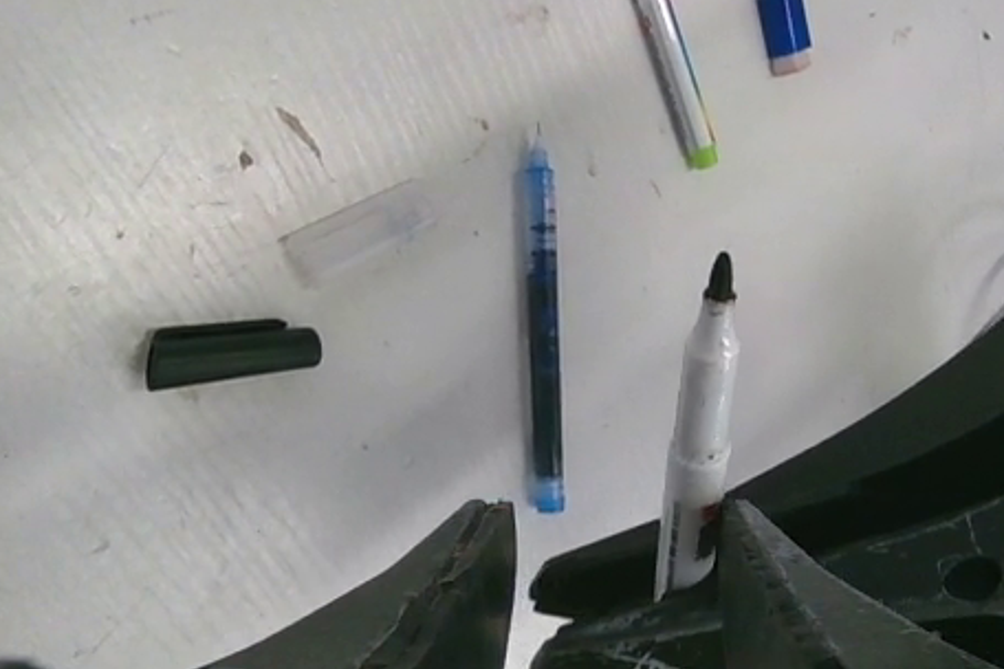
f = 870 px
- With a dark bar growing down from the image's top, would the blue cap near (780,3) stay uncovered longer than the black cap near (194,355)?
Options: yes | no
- no
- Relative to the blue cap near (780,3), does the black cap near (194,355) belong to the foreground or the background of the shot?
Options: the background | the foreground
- the foreground
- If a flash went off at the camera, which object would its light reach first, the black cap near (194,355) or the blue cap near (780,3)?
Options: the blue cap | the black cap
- the black cap
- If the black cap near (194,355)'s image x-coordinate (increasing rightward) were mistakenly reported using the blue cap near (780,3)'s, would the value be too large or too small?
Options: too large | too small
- too large
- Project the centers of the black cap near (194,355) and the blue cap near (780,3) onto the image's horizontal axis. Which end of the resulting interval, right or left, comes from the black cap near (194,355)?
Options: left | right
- left
